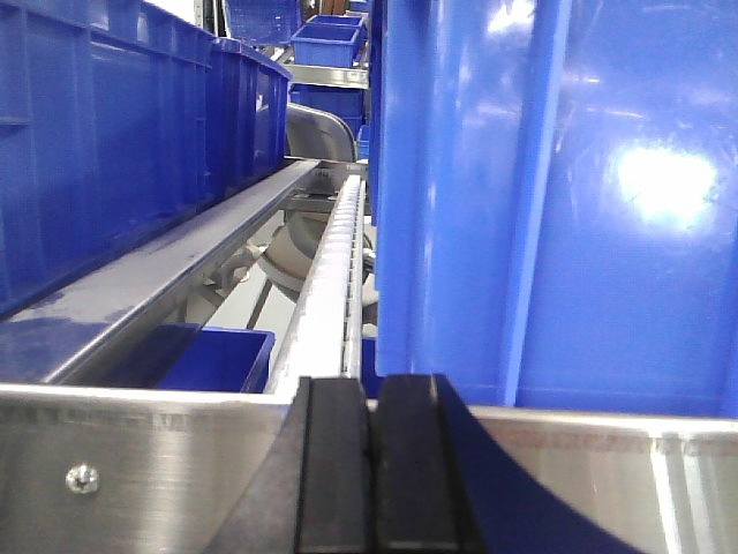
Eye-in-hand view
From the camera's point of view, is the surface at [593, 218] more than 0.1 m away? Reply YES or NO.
YES.
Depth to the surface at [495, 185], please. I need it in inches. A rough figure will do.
7 in.
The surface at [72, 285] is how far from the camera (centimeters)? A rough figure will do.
30 cm.
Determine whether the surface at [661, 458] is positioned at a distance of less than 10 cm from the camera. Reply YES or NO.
NO.
